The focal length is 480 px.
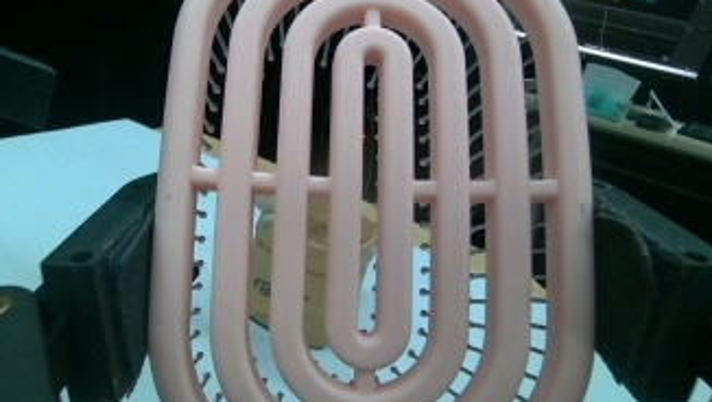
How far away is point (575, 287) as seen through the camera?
0.237 ft

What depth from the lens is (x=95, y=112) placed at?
1.293 meters

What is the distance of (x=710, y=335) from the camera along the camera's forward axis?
2.56 inches

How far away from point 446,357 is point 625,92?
1.313m

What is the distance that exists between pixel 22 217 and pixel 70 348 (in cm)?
36.9

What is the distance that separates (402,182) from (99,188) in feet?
1.393

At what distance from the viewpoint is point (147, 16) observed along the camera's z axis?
1.330 m

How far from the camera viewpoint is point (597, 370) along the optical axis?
0.356 meters

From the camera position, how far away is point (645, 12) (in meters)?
1.374

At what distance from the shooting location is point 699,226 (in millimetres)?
1463

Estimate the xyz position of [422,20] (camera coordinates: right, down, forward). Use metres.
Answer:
(0.011, -0.031, 0.081)

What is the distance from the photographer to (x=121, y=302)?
0.207ft

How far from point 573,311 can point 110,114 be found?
4.933 ft

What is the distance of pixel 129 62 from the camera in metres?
1.336

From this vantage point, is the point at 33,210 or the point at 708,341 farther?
the point at 33,210

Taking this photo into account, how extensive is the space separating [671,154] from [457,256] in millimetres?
1101

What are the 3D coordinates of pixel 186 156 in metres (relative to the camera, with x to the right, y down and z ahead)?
(-0.027, -0.007, 0.074)

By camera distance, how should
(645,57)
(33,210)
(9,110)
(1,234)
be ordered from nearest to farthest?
(9,110) → (1,234) → (33,210) → (645,57)

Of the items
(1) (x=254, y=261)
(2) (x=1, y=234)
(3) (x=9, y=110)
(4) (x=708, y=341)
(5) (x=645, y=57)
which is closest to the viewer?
(4) (x=708, y=341)

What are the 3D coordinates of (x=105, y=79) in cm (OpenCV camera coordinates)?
(-71.2, -34.5, 129.1)

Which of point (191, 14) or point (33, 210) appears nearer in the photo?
point (191, 14)

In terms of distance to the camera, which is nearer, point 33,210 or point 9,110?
point 9,110

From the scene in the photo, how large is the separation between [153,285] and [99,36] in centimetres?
141.5
